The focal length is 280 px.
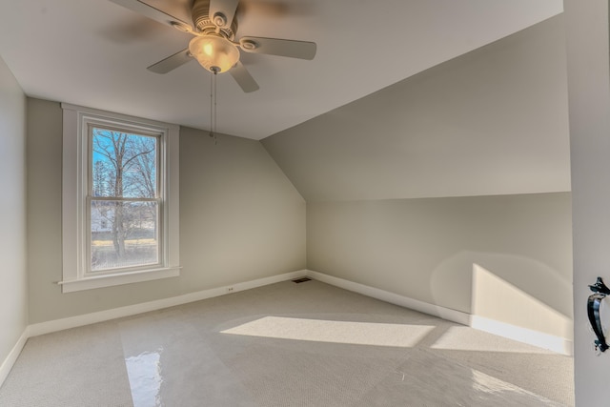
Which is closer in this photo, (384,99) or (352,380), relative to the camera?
(352,380)

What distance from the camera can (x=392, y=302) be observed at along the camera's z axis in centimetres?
356

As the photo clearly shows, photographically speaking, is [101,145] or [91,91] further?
[101,145]

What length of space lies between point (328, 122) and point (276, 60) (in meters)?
1.22

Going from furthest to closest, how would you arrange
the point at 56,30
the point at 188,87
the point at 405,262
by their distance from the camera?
the point at 405,262 > the point at 188,87 > the point at 56,30

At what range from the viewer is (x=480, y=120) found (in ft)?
7.32

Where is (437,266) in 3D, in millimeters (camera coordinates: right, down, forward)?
(1505, 712, 3178)

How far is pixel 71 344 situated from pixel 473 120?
12.9 feet

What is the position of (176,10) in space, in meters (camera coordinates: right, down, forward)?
(-0.67, -1.01, 1.47)

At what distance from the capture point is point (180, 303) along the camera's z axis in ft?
11.4

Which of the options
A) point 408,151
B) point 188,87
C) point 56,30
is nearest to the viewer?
point 56,30

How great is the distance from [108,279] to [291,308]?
2.02 meters

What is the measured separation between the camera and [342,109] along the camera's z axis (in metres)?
2.86

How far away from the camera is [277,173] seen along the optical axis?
4.49 metres

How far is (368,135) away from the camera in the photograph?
3.01 metres

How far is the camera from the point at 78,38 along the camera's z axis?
1734mm

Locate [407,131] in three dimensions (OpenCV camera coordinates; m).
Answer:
(0.98, -0.69, 2.68)

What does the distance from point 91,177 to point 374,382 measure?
3.32 metres

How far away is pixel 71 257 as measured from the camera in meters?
2.81

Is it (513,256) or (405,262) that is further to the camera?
(405,262)

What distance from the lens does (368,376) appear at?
204 centimetres

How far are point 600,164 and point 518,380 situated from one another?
2076 mm

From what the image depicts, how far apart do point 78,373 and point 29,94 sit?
246 centimetres
